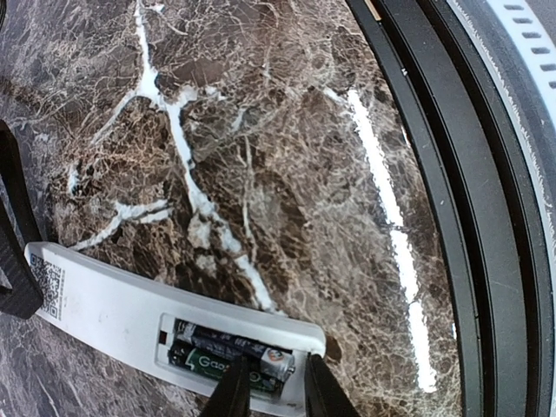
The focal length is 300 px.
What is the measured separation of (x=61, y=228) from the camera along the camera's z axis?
13.8 cm

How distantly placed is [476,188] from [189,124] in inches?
5.23

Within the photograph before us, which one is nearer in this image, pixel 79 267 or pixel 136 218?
pixel 79 267

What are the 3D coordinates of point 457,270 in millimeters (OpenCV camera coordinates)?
(79, 26, 107)

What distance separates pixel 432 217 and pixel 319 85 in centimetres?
7.5

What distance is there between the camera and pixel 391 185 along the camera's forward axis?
0.378 ft

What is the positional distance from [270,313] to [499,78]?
157 millimetres

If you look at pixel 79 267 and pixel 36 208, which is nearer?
pixel 79 267

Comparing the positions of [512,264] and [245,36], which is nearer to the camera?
[512,264]

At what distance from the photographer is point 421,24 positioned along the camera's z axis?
11.9cm

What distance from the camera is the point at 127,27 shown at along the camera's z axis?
5.76 inches

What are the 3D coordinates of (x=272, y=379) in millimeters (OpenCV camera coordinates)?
(1, 60, 94)

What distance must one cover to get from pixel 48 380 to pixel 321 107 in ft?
0.736

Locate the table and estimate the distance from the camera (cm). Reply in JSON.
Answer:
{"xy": [261, 131], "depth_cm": 12.6}

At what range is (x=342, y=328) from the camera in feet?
0.368

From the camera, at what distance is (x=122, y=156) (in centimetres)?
13.5

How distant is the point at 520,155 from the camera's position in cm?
10.5

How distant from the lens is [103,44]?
0.148 meters
